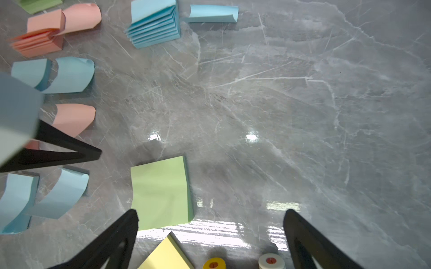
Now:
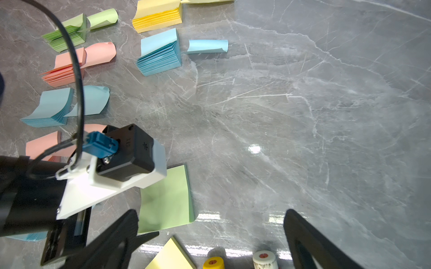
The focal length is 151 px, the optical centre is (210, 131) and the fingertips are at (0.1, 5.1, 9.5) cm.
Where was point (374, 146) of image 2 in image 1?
[404, 143]
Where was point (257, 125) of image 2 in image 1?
[269, 113]
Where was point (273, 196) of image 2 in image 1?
[284, 194]
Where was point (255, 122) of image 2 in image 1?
[266, 109]
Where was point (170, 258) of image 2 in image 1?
[166, 257]
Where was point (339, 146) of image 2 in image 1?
[363, 142]
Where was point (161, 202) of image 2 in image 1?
[156, 196]
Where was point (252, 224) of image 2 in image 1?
[258, 224]
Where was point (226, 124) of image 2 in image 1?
[233, 110]
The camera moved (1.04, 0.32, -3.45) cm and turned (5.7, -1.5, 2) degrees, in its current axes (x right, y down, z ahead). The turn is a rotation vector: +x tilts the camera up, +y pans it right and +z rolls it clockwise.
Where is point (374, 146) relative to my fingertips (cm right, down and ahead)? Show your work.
In image 1: (404, 143)
Lens distortion: small
With the camera's turn undone = (404, 143) rotated by (-5.7, 1.5, -2) degrees = (418, 152)
Shift in x = 418 − 374 = 44 px
Pixels from centre = 418 − 210 = 208 px
Depth = (focal length × move right − pixels from centre × move ahead) / shift = (151 × 1.04 − 208 × (-3.45)) / 44 = (157.04 − (-717.6)) / 44 = 874.64 / 44 = 19.9 cm
Right of the camera = (x − centre x) × depth / focal length = (374 − 210) × 19.9 / 151 = 21.6 cm
Down from the camera = (y − centre y) × depth / focal length = (146 − 131) × 19.9 / 151 = 2.0 cm
From the fingertips = (right, down, depth) − fingertips = (21.6, 2.0, 19.9) − (0.1, 5.1, 9.5) = (21.5, -3.1, 10.4) cm
Would closing now pinch that exact spot? no
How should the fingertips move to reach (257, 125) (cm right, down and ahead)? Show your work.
In image 1: (269, 113)
Lens distortion: small
With the camera's turn undone = (269, 113) rotated by (-5.7, 1.5, -2) degrees = (273, 126)
Shift in x = 273 − 257 = 16 px
Pixels from centre = 273 − 210 = 63 px
Depth = (focal length × move right − pixels from centre × move ahead) / shift = (151 × 1.04 − 63 × (-3.45)) / 16 = (157.04 − (-217.35)) / 16 = 374.39 / 16 = 23.4 cm
Right of the camera ≈ 7.2 cm
Down from the camera ≈ -0.8 cm
From the fingertips = (right, down, depth) − fingertips = (7.2, -0.8, 23.4) − (0.1, 5.1, 9.5) = (7.1, -5.9, 13.9) cm
Would closing now pinch that exact spot? no
